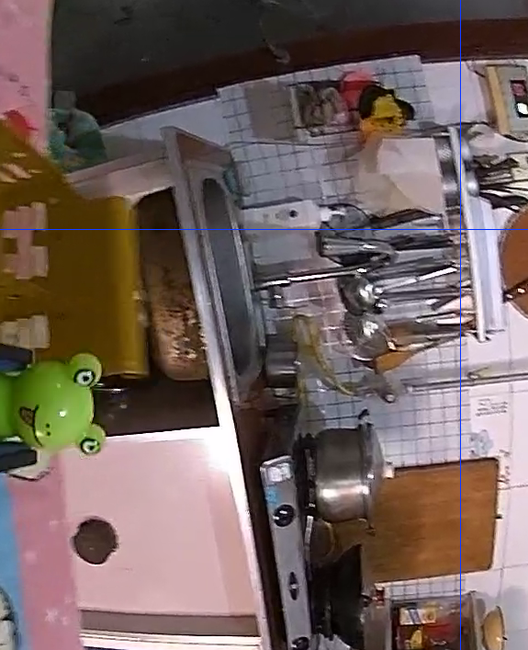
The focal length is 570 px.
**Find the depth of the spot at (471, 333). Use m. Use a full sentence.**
From the lens, the spot at (471, 333) is about 1.59 m away.

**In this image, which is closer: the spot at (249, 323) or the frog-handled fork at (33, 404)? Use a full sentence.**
When the spot at (249, 323) and the frog-handled fork at (33, 404) are compared by distance to the camera, the closer is the frog-handled fork at (33, 404).

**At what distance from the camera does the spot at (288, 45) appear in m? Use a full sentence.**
Seen from the camera, the spot at (288, 45) lies at a depth of 1.52 m.

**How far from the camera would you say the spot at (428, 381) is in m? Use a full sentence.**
From the lens, the spot at (428, 381) is about 1.64 m away.

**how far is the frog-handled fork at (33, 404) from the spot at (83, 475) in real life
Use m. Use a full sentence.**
The actual distance between the spot at (83, 475) and the frog-handled fork at (33, 404) is close to 1.31 m.

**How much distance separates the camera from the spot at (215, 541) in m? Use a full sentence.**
In camera coordinates, the spot at (215, 541) has a depth of 1.29 m.

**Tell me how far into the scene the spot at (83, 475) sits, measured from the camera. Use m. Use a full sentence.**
The spot at (83, 475) has a depth from the camera of 1.30 m.

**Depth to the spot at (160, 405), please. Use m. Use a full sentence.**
The camera sees the spot at (160, 405) at a depth of 1.26 m.

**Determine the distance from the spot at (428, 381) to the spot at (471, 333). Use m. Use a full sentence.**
The spot at (428, 381) and the spot at (471, 333) sit about 0.19 m from each other.

